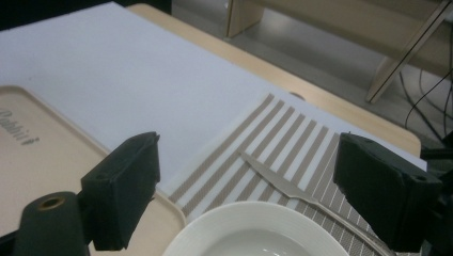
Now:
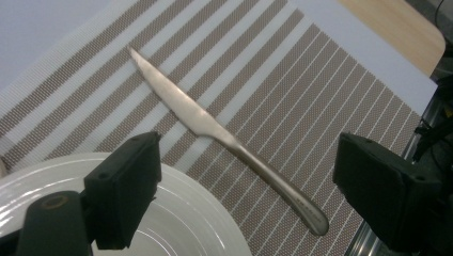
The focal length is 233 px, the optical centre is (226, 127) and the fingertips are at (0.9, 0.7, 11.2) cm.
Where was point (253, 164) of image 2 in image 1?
[328, 214]
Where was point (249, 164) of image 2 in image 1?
[326, 215]
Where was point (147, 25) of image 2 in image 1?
[246, 138]
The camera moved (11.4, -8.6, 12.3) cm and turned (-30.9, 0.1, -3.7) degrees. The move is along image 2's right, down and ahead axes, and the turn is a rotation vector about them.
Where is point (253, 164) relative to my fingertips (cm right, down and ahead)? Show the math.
In image 1: (328, 214)
Lens distortion: small
With the camera's turn undone = (328, 214) rotated by (30.9, -0.1, 3.7) degrees = (321, 90)
Parallax in y = 90 - 164 = -74 px
Pixels from centre = 90 - 127 = -37 px
Depth = (focal length * move down - pixels from centre * move ahead) / parallax = (233 * (-8.6) - (-37) * 12.3) / (-74) = (-2003.8 - (-455.1)) / (-74) = -1548.7 / (-74) = 20.9 cm
Right of the camera = (x - centre x) * depth / focal length = (253 - 226) * 20.9 / 233 = 2.4 cm
Down from the camera = (y - centre y) * depth / focal length = (164 - 127) * 20.9 / 233 = 3.3 cm
Offset = (right, down, depth) - fingertips = (2.4, 3.3, 20.9) - (0.9, 0.7, 11.2) = (1.5, 2.6, 9.7) cm
Between the fingers? no
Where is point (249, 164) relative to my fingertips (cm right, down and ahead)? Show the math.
In image 1: (326, 215)
Lens distortion: small
With the camera's turn undone = (326, 215) rotated by (30.9, -0.1, 3.7) degrees = (318, 91)
Parallax in y = 91 - 164 = -73 px
Pixels from centre = 91 - 127 = -36 px
Depth = (focal length * move down - pixels from centre * move ahead) / parallax = (233 * (-8.6) - (-36) * 12.3) / (-73) = (-2003.8 - (-442.8)) / (-73) = -1561 / (-73) = 21.4 cm
Right of the camera = (x - centre x) * depth / focal length = (249 - 226) * 21.4 / 233 = 2.1 cm
Down from the camera = (y - centre y) * depth / focal length = (164 - 127) * 21.4 / 233 = 3.4 cm
Offset = (right, down, depth) - fingertips = (2.1, 3.4, 21.4) - (0.9, 0.7, 11.2) = (1.2, 2.7, 10.2) cm
Between the fingers? no
